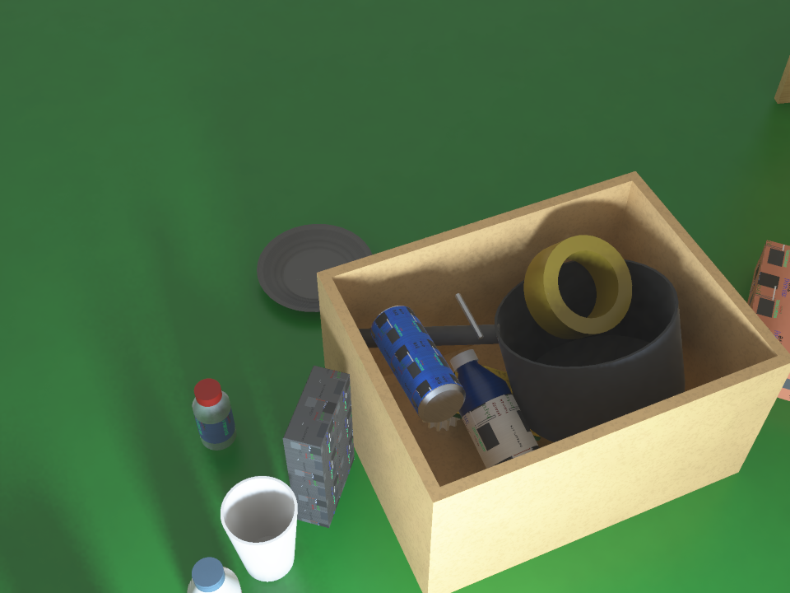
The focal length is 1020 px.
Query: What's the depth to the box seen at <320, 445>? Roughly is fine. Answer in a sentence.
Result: The box seen at <320, 445> sits 101 centimeters from the camera.
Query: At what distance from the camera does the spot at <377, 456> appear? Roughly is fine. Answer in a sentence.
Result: The estimated depth of the spot at <377, 456> from the camera is 110 centimeters.
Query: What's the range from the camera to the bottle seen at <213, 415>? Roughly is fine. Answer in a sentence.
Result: The bottle seen at <213, 415> is at a depth of 115 centimeters.
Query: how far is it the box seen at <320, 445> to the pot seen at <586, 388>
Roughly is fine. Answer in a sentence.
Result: Between the box seen at <320, 445> and the pot seen at <586, 388>, the distance is 28 centimeters.
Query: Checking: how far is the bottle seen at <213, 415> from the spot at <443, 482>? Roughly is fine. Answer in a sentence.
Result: Taking depth into account, the bottle seen at <213, 415> and the spot at <443, 482> are 28 centimeters apart.
